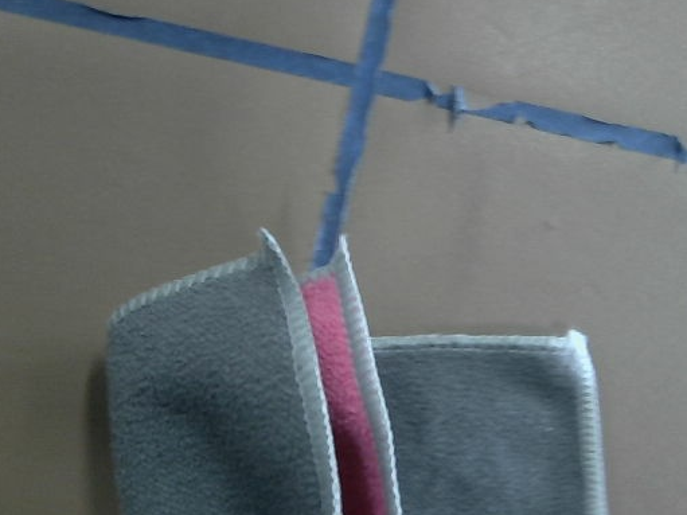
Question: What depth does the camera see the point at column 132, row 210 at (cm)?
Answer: About 22.9 centimeters

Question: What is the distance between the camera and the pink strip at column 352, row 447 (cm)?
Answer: About 17.8 centimeters

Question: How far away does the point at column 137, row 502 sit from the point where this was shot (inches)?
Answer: About 7.8 inches

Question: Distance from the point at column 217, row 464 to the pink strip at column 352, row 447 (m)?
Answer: About 0.046 meters

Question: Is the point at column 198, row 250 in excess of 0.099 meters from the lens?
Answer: Yes

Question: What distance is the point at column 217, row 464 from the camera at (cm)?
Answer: About 19.4 centimeters

